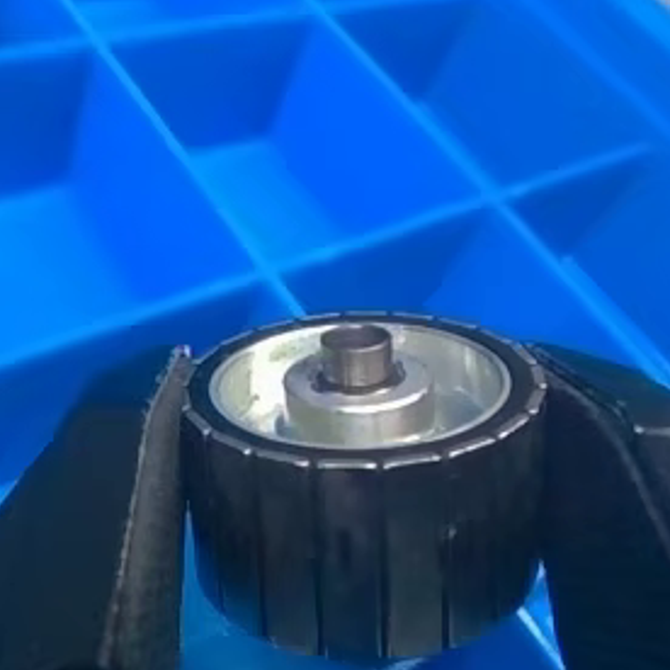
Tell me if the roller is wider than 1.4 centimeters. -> yes
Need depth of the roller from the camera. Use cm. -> approx. 7.5 centimeters
